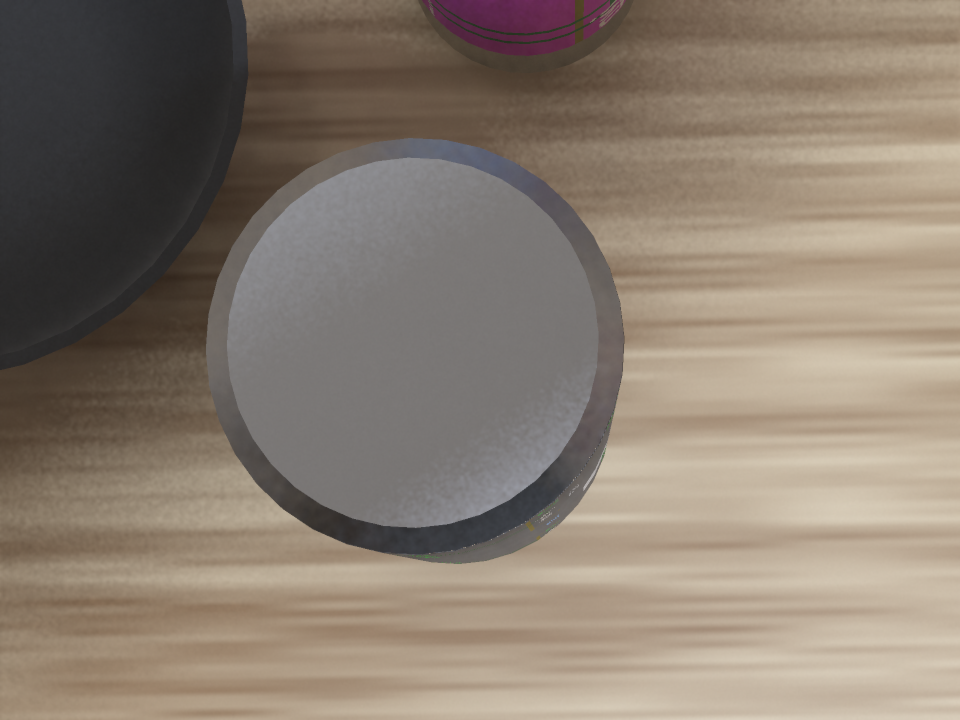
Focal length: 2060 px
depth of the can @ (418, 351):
0.32 m.
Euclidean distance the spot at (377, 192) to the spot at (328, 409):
0.03 m.
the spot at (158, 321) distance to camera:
0.45 m.
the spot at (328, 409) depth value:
0.32 m.
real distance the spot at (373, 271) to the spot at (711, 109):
0.15 m.
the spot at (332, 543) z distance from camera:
0.44 m.
